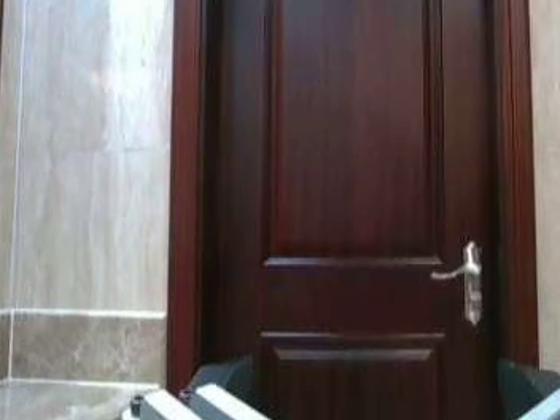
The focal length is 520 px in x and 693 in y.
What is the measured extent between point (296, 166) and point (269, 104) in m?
0.141

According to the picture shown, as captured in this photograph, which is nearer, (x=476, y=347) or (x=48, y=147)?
(x=476, y=347)

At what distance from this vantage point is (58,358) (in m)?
1.265

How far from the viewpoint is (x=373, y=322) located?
4.088ft

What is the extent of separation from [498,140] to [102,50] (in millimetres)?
976

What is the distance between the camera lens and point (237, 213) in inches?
52.32

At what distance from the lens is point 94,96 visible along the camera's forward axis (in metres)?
1.334

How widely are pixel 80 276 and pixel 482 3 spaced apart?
43.37 inches

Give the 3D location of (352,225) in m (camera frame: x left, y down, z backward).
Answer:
(-0.184, 0.027, -1.276)

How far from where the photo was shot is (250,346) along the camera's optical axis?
1.297 meters

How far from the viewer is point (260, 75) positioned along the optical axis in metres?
1.350

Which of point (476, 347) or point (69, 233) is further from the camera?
point (69, 233)

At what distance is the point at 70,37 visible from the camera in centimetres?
136.1

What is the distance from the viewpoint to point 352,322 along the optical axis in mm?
1256

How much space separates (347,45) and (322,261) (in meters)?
0.420

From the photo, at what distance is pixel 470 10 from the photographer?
125.8 cm

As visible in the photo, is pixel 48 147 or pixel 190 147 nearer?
pixel 190 147

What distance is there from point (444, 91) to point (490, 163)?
17.8 cm

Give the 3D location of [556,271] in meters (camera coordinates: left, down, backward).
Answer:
(-0.616, 0.103, -1.081)

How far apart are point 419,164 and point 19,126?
98.3cm

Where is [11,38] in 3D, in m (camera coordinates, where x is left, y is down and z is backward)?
(0.650, -0.318, -1.370)
